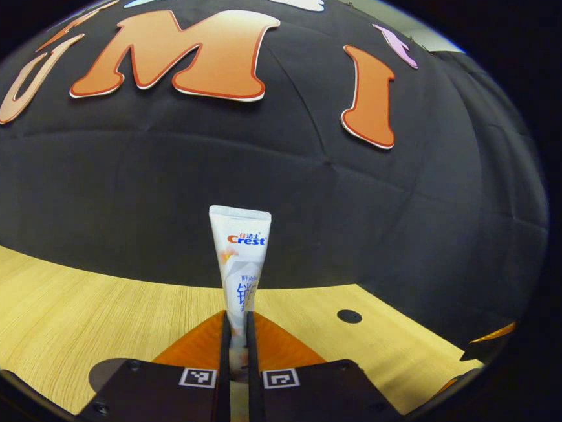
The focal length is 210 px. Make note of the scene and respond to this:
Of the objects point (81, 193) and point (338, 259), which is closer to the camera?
point (81, 193)

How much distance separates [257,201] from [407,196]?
42.6 centimetres

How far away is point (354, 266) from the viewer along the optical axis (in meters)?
0.50

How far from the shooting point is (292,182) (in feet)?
1.22

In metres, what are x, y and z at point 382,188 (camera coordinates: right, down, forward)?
(0.249, -0.063, 0.458)

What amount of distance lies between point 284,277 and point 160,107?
44.7cm

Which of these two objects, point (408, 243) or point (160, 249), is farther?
point (408, 243)

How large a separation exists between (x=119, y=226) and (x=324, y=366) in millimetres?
380

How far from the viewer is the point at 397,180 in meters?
0.47

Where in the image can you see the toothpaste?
(242,257)

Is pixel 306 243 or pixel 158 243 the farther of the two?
pixel 306 243

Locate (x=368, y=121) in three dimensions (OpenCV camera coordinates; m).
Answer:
(0.206, -0.223, 0.393)

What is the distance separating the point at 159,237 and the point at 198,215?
0.286 feet

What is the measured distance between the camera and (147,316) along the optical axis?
0.24 meters

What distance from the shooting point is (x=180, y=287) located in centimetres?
35.6

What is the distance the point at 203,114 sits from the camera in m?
0.28

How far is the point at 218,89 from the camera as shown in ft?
0.90

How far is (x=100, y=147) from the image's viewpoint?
9.14 inches
